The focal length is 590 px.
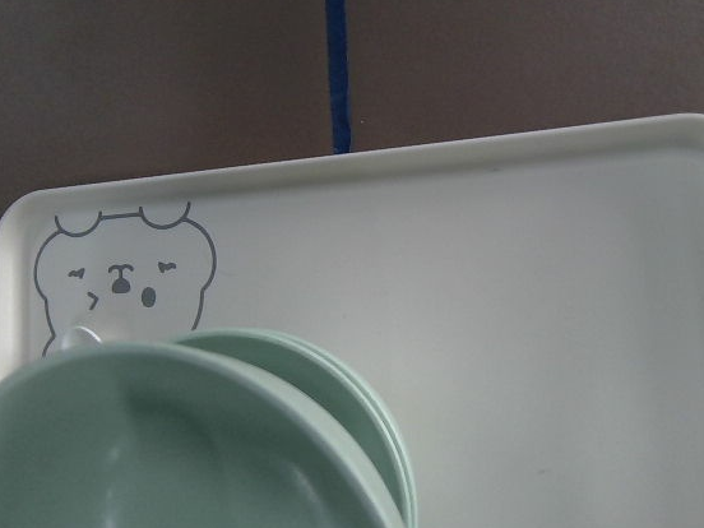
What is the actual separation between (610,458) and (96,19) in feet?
1.14

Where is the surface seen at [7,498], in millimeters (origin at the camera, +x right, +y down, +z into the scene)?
(-117, 79, 199)

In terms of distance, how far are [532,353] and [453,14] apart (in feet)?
0.53

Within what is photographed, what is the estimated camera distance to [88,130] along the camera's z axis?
333 mm

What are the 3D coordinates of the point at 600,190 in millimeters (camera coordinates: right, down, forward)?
(107, -32, 253)

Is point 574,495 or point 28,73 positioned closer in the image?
point 574,495

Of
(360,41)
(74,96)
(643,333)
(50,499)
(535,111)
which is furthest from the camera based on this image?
(74,96)

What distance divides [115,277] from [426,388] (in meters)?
0.18

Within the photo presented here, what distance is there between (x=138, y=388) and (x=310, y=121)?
0.516 ft

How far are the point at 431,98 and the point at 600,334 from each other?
0.431 feet

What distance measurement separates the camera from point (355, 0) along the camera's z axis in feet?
0.97

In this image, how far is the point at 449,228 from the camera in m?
0.27

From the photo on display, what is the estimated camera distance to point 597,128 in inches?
9.96

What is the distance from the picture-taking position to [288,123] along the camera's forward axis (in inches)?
11.79

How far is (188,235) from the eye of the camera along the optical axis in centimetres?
30.8

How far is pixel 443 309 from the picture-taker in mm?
267

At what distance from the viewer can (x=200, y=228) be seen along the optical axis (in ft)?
1.00

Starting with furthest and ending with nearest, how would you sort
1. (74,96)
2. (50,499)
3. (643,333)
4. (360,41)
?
(74,96) → (360,41) → (643,333) → (50,499)

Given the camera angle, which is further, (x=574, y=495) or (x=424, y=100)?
(x=424, y=100)

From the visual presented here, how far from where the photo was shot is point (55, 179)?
0.34 meters

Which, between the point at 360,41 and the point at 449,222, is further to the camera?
the point at 360,41

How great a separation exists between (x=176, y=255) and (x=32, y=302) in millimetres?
94

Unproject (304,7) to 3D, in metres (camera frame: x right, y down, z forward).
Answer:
(-0.024, -0.131, 0.303)
